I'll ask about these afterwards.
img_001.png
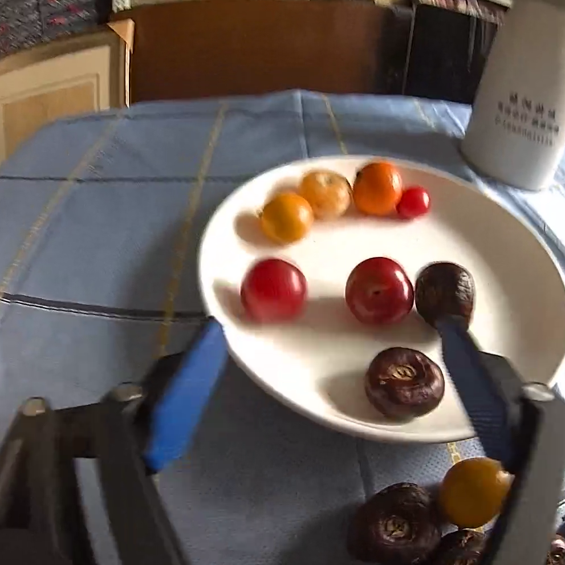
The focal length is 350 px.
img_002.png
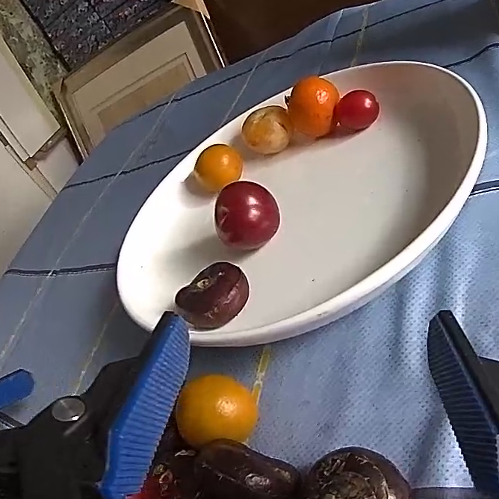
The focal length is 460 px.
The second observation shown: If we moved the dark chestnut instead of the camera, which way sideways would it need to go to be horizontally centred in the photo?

left

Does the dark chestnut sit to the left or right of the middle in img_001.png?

right

